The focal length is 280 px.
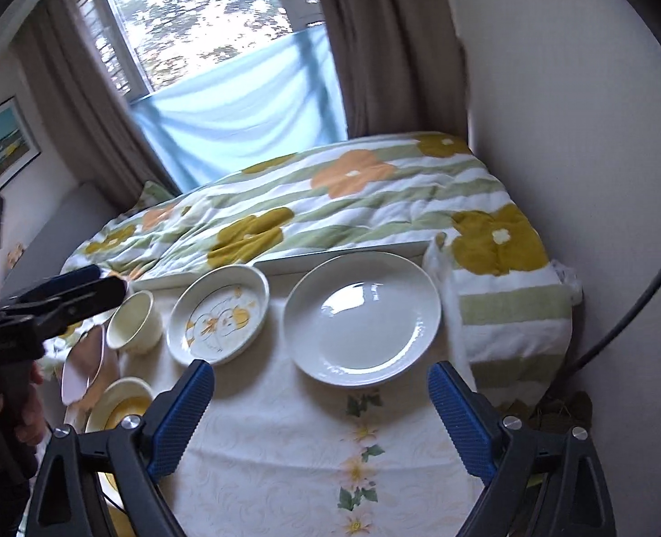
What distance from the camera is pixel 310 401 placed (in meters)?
0.27

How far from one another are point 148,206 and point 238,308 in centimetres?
149.4

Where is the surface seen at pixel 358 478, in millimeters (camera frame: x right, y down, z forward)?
(29, 195, 203)

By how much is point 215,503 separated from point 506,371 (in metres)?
0.53

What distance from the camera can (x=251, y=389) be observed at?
11.67 inches

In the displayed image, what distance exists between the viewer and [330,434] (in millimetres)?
242

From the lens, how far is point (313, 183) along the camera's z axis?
969 millimetres

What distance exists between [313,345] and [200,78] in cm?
152.4

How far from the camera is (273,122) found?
1.32 metres

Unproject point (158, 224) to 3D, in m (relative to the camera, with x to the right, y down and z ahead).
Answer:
(-0.801, -0.220, 1.112)

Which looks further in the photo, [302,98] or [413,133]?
[302,98]

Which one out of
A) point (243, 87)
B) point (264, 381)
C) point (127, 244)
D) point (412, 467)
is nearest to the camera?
point (412, 467)

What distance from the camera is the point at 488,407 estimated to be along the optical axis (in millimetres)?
75

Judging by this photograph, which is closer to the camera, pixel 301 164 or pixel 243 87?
pixel 301 164

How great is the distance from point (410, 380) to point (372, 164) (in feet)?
2.78

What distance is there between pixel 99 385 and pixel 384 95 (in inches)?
53.78

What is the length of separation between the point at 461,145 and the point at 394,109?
0.36 m

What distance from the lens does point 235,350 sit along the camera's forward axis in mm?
314

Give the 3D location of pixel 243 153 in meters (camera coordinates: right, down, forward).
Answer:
(-0.487, -0.663, 1.429)

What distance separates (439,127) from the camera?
3.696 feet

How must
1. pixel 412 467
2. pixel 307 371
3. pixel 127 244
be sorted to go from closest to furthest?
pixel 412 467 < pixel 307 371 < pixel 127 244

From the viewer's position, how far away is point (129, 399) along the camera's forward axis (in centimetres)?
30.2

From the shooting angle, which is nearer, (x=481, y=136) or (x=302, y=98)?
(x=481, y=136)
